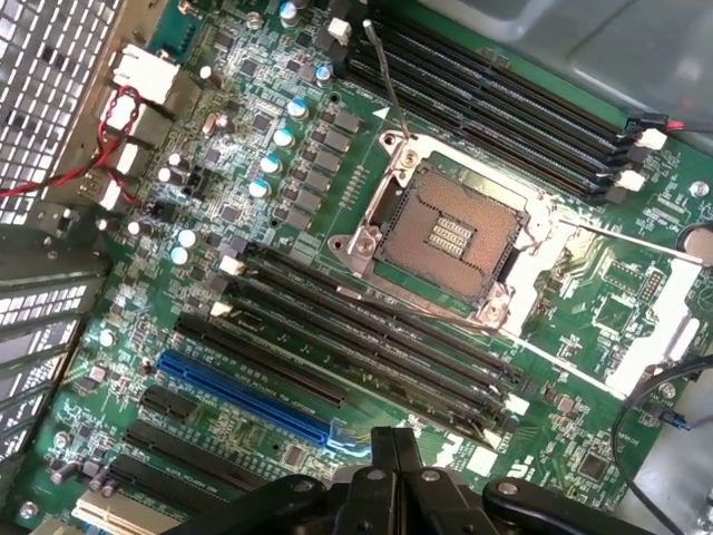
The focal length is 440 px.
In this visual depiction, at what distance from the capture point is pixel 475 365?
21.8cm

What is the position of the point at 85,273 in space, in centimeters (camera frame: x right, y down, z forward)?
(-12.4, 0.0, 19.9)

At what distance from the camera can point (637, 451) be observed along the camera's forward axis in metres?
0.225

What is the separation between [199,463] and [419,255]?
0.496 ft

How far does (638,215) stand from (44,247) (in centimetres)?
28.0

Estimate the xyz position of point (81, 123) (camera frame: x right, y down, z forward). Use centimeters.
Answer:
(-11.3, -6.2, 17.9)

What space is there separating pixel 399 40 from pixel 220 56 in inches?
3.39

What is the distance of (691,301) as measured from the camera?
8.66 inches

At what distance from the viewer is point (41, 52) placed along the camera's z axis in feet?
0.485

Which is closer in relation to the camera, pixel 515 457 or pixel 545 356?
pixel 545 356

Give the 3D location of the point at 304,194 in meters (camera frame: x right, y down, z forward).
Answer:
(-0.024, -0.037, 0.208)

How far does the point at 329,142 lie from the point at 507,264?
0.105 metres

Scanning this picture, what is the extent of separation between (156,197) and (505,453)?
21.8cm

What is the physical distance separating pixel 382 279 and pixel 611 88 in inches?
5.44

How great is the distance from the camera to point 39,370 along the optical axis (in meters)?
0.202

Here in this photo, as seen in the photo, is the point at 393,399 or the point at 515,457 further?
the point at 515,457

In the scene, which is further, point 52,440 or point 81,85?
point 52,440

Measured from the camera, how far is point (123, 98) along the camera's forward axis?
0.183 m

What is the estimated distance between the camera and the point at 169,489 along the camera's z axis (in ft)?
0.714

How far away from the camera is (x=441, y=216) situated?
0.704 feet

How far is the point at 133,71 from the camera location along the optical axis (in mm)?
180
